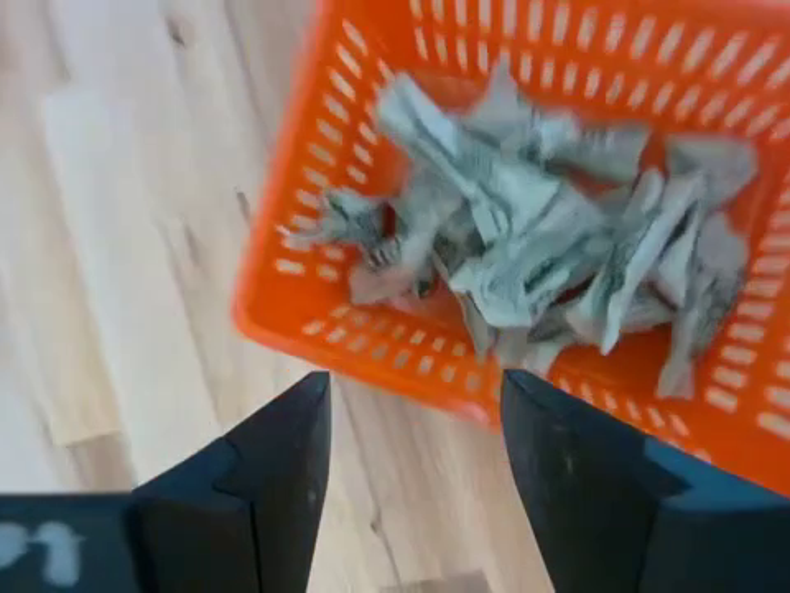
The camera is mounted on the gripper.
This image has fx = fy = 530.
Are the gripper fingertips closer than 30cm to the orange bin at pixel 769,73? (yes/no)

yes

